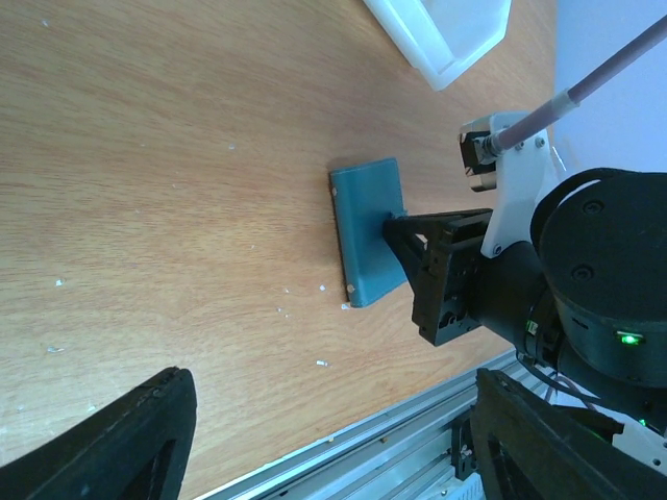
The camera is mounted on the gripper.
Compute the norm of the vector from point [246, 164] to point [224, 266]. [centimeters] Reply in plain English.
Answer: The segment joining point [246, 164] and point [224, 266] has a length of 6.3 centimeters.
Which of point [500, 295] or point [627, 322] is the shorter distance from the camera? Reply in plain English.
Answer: For point [500, 295] versus point [627, 322], closer to the camera is point [627, 322].
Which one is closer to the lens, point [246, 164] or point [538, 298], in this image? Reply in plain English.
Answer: Checking point [246, 164] against point [538, 298], the one with less depth is point [538, 298].
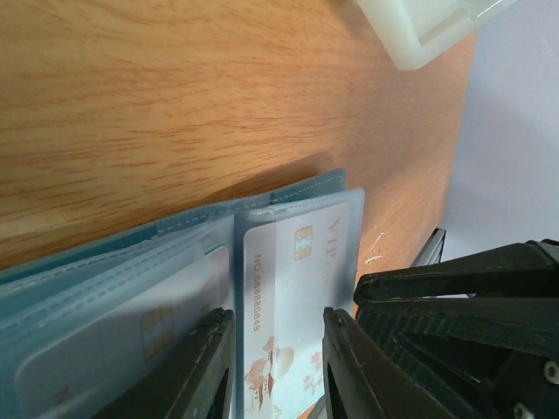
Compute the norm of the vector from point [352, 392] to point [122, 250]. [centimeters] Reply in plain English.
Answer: The segment joining point [352, 392] and point [122, 250] has a length of 5.6 centimeters.
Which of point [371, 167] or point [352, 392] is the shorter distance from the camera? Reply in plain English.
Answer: For point [371, 167] versus point [352, 392], closer to the camera is point [352, 392].
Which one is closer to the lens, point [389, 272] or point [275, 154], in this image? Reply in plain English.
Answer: Checking point [389, 272] against point [275, 154], the one with less depth is point [275, 154].
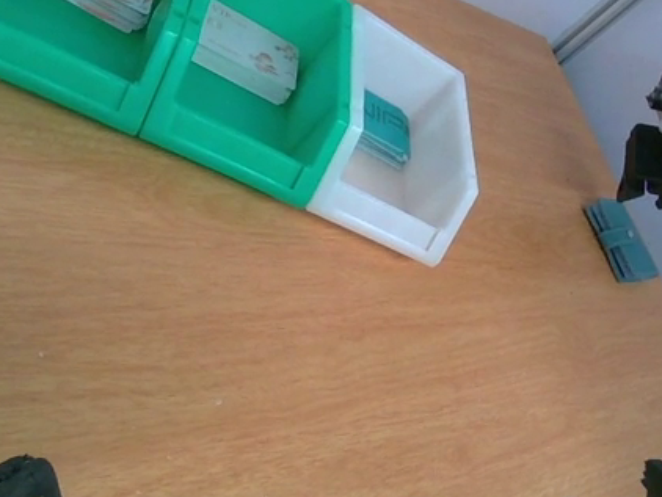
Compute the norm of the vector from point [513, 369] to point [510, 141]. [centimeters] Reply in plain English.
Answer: The segment joining point [513, 369] and point [510, 141] has a length of 30.0 centimeters.
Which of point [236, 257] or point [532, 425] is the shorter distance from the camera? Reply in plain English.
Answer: For point [236, 257] versus point [532, 425], closer to the camera is point [236, 257].
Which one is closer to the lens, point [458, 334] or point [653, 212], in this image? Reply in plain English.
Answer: Checking point [458, 334] against point [653, 212], the one with less depth is point [458, 334].
